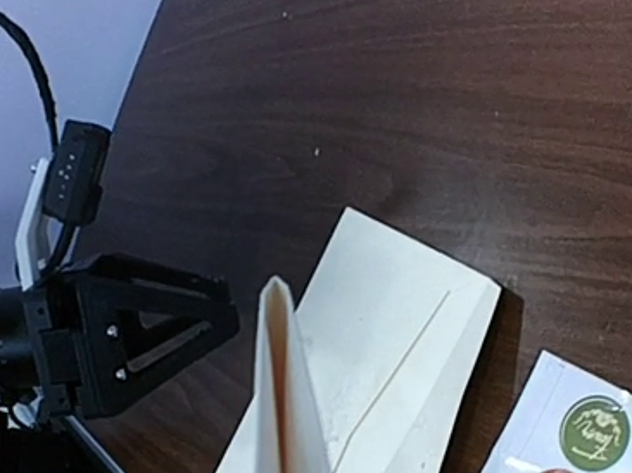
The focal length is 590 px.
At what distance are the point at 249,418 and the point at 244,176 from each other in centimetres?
18.1

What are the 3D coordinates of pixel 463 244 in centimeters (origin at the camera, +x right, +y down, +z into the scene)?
(7.6, 0.4, 29.7)

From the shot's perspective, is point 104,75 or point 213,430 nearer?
point 213,430

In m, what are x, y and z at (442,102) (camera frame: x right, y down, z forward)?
(0.074, -0.078, 0.331)

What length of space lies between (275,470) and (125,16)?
2.430 ft

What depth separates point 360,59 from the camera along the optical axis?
389 mm

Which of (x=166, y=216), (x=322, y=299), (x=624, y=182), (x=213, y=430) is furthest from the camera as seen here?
(x=166, y=216)

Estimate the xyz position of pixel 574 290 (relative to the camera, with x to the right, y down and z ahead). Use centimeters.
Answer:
(11.7, 2.4, 24.8)

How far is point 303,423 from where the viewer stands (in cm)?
8.5

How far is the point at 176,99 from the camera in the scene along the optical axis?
0.56 m

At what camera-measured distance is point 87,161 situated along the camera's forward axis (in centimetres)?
27.4

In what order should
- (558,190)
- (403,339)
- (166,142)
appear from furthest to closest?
1. (166,142)
2. (403,339)
3. (558,190)

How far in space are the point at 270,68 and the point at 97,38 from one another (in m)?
0.35

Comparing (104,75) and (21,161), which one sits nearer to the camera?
(21,161)

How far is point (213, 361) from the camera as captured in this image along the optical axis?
409mm

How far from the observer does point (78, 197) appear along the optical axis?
0.893 feet

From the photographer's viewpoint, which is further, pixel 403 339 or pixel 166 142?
pixel 166 142

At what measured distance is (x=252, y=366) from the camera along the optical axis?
14.94 inches

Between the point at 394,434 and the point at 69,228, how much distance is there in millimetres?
199

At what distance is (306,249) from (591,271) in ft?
0.61

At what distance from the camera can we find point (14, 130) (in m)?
0.63

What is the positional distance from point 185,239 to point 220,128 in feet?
0.32

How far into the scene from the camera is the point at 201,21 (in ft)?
1.89
